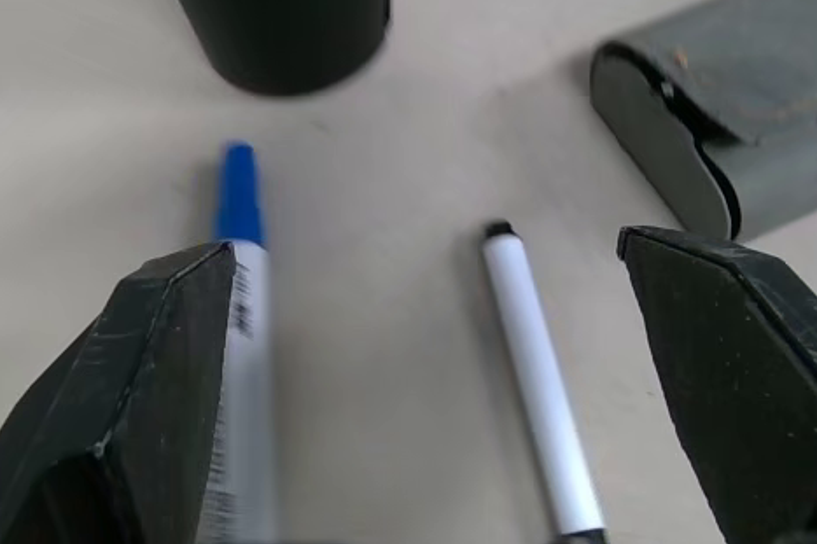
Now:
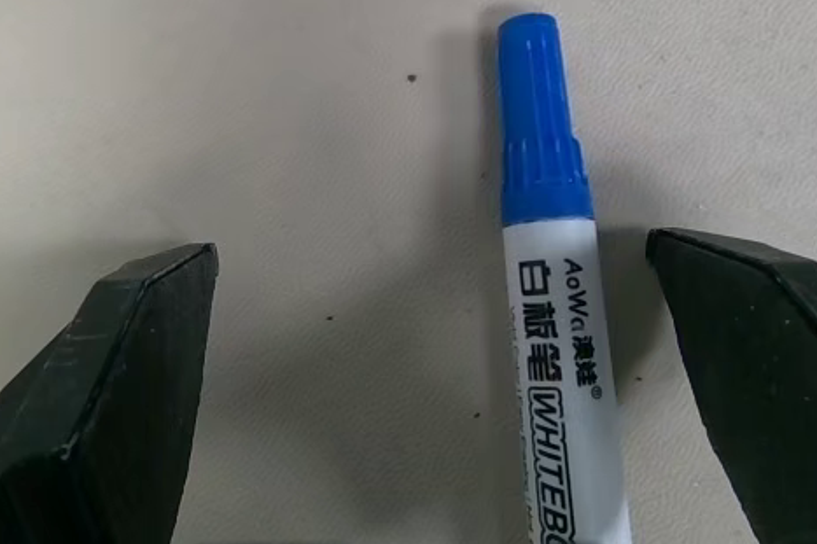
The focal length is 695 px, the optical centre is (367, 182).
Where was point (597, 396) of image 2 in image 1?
[248, 347]
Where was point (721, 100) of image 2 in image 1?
[354, 189]
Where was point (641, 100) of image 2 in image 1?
[306, 192]
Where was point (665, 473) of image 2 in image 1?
[307, 411]
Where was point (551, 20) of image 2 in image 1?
[253, 149]
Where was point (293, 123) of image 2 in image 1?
[98, 215]
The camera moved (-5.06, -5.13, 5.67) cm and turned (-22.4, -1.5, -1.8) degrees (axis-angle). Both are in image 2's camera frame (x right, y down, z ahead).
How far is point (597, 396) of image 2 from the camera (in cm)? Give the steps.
In image 1: (248, 347)
Lens distortion: small
Without the rotation = (248, 347) rotated by (22.4, 1.5, 1.8) degrees = (268, 68)
Disparity in x = 268 - 597 = -329 px
Pixels from centre = 268 - 367 = -99 px
Depth = (focal length * move right - pixels from centre * move ahead) / disparity = (695 * (-5.06) - (-99) * 5.67) / (-329) = (-3516.7 - (-561.33)) / (-329) = -2955.37 / (-329) = 9.0 cm
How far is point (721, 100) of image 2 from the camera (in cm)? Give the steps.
In image 1: (354, 189)
Lens distortion: small
Without the rotation = (354, 189) rotated by (22.4, 1.5, 1.8) degrees = (376, -96)
Disparity in x = 376 - 721 = -345 px
Pixels from centre = 376 - 367 = 9 px
Depth = (focal length * move right - pixels from centre * move ahead) / disparity = (695 * (-5.06) - 9 * 5.67) / (-345) = (-3516.7 - 51.03) / (-345) = -3567.73 / (-345) = 10.3 cm
